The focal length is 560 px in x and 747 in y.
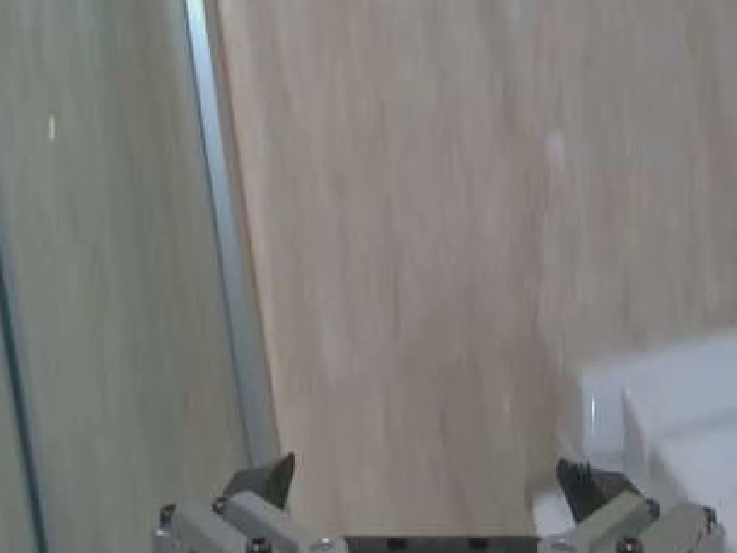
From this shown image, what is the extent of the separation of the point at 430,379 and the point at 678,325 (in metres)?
0.317

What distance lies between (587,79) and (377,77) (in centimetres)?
26.8

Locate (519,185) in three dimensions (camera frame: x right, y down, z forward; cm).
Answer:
(19.3, -8.7, 70.0)

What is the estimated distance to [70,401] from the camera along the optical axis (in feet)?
2.492

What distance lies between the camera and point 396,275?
716 mm

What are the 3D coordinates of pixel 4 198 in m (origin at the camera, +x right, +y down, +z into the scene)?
(-0.488, -0.077, 0.778)

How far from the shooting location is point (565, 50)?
69.5 cm

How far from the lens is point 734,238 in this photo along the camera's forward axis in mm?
660

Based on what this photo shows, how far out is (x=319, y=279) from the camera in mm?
728

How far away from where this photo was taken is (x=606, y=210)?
0.684 m

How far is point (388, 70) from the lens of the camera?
2.376 feet

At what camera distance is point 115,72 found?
75.5 cm

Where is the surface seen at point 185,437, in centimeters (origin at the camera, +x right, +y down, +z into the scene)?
(-23.8, 15.9, 73.4)

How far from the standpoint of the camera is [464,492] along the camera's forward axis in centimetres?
69.4

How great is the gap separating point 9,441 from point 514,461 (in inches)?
26.50

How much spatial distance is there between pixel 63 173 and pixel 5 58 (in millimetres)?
142

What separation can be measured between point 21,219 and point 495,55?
650 mm

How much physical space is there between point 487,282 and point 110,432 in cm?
51.7
